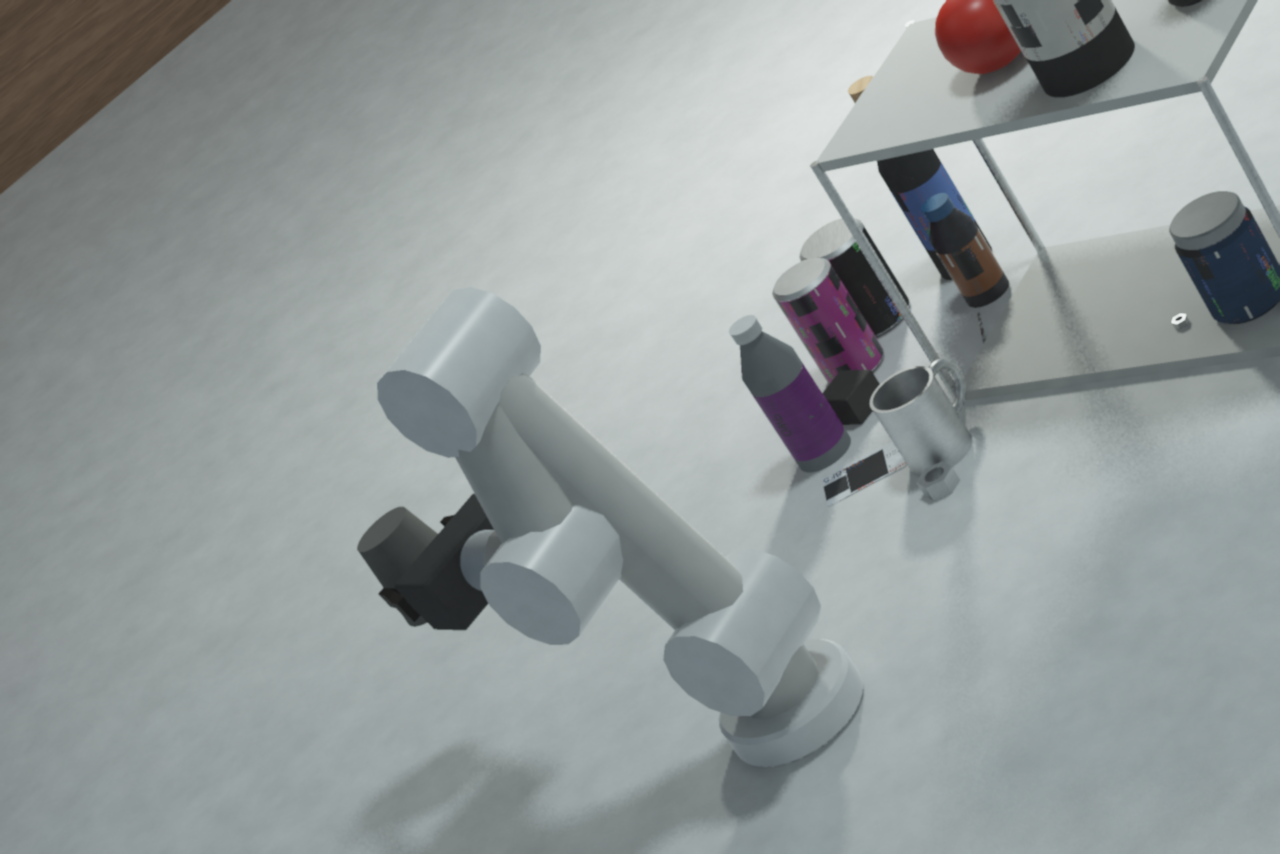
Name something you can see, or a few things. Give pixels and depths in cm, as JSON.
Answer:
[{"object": "mug", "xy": [923, 415], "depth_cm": 272.2}, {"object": "bottle", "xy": [964, 252], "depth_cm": 292.4}]

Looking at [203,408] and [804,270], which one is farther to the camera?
[203,408]

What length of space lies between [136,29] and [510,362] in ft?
9.699

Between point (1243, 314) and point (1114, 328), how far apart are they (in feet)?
0.518

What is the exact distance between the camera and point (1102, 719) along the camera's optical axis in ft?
7.656

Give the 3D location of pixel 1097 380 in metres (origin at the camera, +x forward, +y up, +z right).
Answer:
(2.729, 0.043, 0.424)

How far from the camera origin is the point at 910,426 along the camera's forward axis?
2726 mm

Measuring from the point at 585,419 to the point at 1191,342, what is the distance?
0.794 meters

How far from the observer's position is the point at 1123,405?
2.675 meters

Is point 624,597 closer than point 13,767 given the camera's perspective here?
Yes

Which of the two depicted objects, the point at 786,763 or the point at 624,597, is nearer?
the point at 786,763

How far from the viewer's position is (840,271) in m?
2.980

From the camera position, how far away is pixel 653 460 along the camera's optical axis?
3075 mm

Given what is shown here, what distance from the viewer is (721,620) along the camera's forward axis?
2.467 metres

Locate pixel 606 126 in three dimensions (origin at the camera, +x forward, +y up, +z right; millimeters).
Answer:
(3871, 395, -44)

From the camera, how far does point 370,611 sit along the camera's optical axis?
123.98 inches

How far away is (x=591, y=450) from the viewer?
8.061 ft

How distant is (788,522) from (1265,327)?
1.626ft
